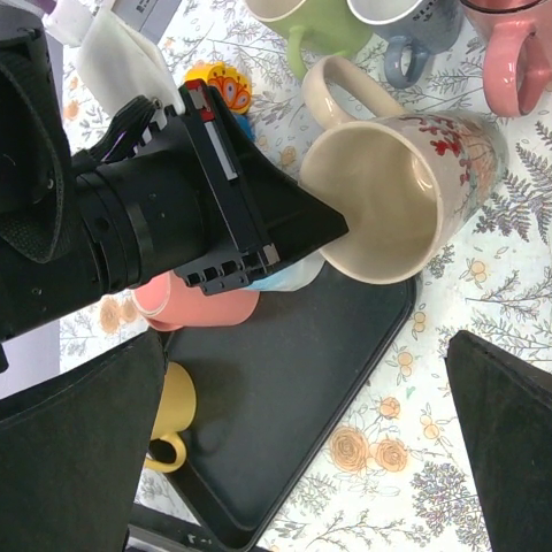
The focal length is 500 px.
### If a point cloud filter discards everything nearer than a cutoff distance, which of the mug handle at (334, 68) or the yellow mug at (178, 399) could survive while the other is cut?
the yellow mug

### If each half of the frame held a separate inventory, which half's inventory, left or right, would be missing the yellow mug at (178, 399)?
right

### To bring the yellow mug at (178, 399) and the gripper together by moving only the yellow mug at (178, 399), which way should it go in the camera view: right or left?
right

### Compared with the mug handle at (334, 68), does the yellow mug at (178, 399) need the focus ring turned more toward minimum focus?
no

